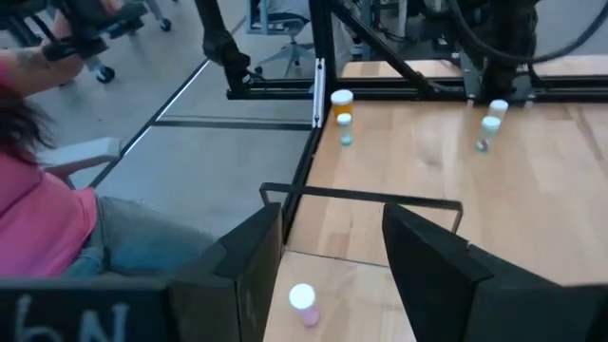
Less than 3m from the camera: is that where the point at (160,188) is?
yep

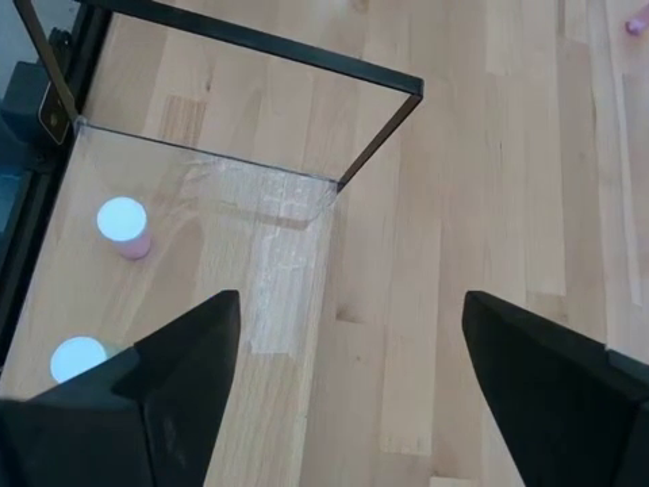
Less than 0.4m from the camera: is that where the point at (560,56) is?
nope

